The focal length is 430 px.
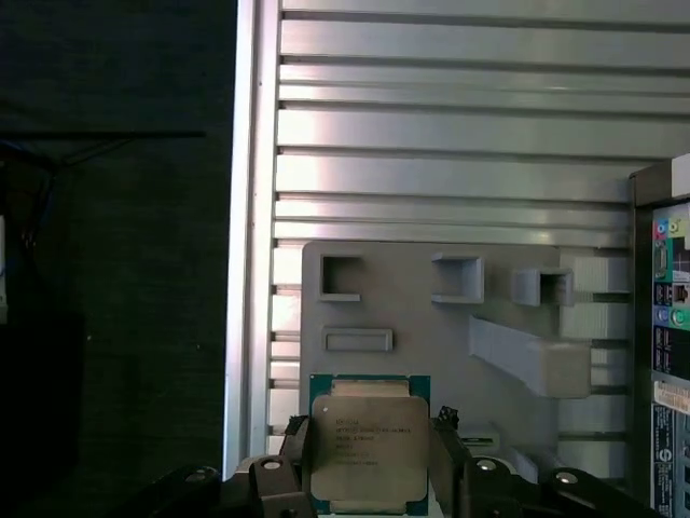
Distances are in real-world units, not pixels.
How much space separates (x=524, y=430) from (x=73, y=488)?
52.09 inches

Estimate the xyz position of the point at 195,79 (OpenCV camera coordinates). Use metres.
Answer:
(-0.423, -0.530, 1.213)

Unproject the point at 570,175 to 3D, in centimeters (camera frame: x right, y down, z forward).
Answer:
(19.7, -7.8, 36.8)

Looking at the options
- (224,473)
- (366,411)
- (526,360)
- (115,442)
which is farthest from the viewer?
(115,442)

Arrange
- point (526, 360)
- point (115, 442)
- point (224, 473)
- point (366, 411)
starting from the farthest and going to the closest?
point (115, 442)
point (224, 473)
point (526, 360)
point (366, 411)

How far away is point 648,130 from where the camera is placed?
0.369 metres

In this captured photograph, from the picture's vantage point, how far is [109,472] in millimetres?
1184

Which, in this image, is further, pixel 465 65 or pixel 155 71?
pixel 155 71

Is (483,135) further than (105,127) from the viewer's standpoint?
No

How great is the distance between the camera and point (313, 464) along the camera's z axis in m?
0.155

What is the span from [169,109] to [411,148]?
3.503 feet

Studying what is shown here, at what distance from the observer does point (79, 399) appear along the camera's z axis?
118.7 centimetres

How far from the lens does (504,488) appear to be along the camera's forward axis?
0.103 m

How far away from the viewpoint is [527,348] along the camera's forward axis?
0.774ft

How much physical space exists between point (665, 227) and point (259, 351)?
345mm

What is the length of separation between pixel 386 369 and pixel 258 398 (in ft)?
0.366

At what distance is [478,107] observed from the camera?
369 millimetres

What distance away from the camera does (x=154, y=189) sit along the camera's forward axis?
120.7 centimetres

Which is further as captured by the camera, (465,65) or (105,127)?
(105,127)

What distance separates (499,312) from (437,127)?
0.547ft

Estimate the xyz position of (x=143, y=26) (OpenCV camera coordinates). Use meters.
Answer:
(-0.577, -0.688, 1.220)

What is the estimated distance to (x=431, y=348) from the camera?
1.175 feet

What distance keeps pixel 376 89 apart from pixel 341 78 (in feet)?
0.106
